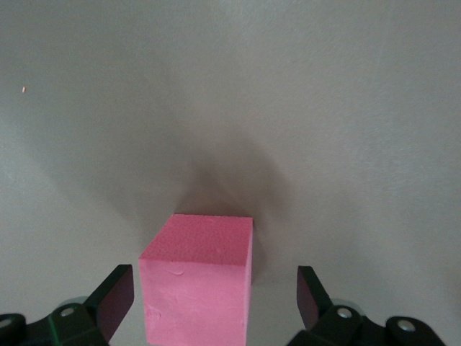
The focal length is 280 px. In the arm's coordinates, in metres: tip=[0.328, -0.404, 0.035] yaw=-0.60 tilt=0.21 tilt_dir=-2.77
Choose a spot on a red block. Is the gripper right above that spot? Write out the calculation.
Red block: pixel (199, 277)
Where the gripper would land: (215, 281)
Gap right in the image ≈ -0.005 m
Gap up in the image ≈ 0.015 m
Image right, in the arm's axes = (cos(yaw), sin(yaw)) = (cos(-0.60), sin(-0.60)) = (0.825, -0.565)
Image up, in the arm's axes = (-sin(yaw), cos(yaw)) = (0.565, 0.825)
Move = gap right × image right + gap up × image up = -0.005 × (0.825, -0.565) + 0.015 × (0.565, 0.825) = (0.004, 0.015) m
Goal = tip + move = (0.328, -0.404) + (0.004, 0.015) = (0.332, -0.389) m
Distance to move = √(0.004² + 0.015²) = 0.016 m
Lined up (within 0.02 m)? 0.016 < 0.02, so yes
